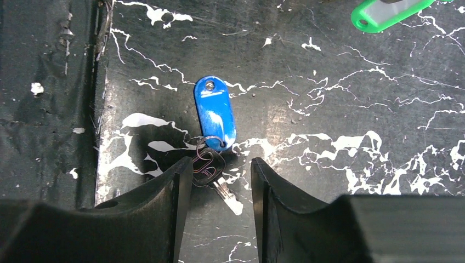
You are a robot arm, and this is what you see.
### To reach the green tag at (376, 13), which way would the blue tag at (210, 90) need to slide across the image, right or left?
[1] right
[2] left
1

### How should the blue tag at (210, 90) be displaced, using the camera's left/right, up/down and forward/back directions, so that it sits where the silver key at (218, 183) is?
[1] right: 4mm / down: 62mm / forward: 12mm
[2] right: 4mm / up: 62mm / forward: 12mm
1

### is the blue tag at (210, 90) less than 44mm across
[1] Yes
[2] No
1

